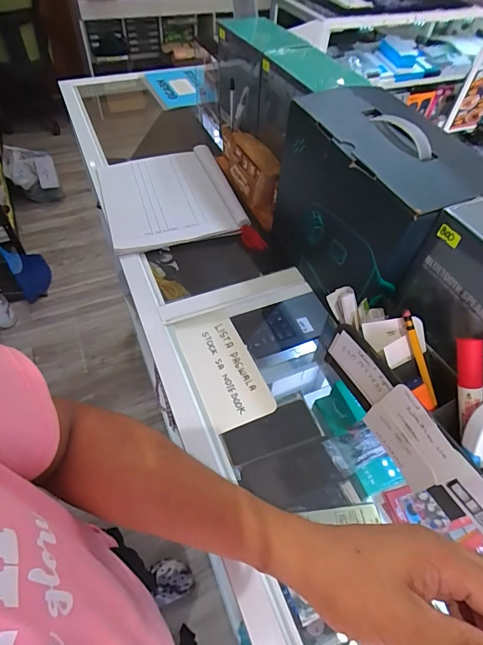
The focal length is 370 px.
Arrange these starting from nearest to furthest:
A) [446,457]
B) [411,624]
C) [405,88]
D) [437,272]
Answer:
[411,624] < [446,457] < [437,272] < [405,88]

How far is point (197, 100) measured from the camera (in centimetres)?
89.2

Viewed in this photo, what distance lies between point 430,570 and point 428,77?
2.00 meters

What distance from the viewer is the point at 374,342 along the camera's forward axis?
379 mm

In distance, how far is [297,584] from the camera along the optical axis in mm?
243

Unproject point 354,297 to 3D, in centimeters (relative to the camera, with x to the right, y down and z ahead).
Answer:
(11.6, -2.5, 38.2)

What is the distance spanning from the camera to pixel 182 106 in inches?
34.36

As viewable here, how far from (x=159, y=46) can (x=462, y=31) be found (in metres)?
1.63

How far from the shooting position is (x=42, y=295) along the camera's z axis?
1723 millimetres

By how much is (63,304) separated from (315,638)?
5.320 feet

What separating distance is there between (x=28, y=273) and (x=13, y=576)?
70.53 inches

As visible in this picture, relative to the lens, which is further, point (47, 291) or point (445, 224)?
point (47, 291)

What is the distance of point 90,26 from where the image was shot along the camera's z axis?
161.3 cm

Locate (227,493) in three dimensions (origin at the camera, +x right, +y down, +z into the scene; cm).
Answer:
(-1.1, 13.3, 29.0)

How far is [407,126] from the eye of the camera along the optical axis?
390 millimetres

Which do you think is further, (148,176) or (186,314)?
(148,176)

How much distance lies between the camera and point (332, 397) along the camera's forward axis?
0.64 metres

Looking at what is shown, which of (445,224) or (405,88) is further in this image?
(405,88)

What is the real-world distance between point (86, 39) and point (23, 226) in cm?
93.1

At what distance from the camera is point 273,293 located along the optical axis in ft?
1.74

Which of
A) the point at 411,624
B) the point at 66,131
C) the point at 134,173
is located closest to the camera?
the point at 411,624

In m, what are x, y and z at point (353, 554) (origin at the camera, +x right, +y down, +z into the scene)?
(0.071, 0.146, 0.235)

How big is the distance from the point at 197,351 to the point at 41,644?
1.044 ft
